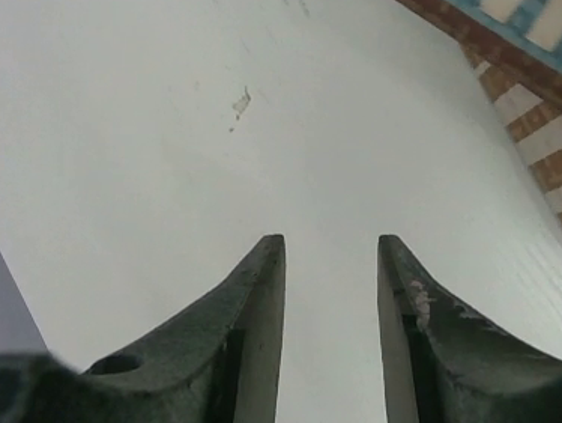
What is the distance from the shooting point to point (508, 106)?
0.801 feet

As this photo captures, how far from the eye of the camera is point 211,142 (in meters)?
0.363

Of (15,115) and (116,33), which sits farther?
(15,115)

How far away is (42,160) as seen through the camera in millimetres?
457

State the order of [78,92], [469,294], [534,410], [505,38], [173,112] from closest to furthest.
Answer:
[534,410] < [505,38] < [469,294] < [173,112] < [78,92]

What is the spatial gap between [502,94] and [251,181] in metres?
0.157

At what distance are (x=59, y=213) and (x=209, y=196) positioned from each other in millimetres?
148

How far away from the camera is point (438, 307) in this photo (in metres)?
0.095

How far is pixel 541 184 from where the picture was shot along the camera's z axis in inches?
9.69

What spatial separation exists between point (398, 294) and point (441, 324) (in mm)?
14

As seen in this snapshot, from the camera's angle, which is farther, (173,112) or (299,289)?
(173,112)

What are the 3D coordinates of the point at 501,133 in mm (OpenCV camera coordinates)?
(102, -36, 262)

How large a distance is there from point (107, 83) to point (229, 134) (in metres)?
0.110

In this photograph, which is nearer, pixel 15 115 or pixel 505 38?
pixel 505 38

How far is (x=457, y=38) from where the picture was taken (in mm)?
216

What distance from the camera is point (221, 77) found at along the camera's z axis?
0.352 meters

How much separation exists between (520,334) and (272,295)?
7.72 inches

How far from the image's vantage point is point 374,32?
0.292m

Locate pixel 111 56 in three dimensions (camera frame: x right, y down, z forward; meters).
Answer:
(-0.114, -0.105, 0.402)

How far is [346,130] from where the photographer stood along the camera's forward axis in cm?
30.9

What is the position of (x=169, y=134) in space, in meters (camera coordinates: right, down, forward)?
(-0.071, -0.049, 0.382)

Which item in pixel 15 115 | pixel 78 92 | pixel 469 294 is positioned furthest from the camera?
pixel 15 115

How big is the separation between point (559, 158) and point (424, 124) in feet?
0.237
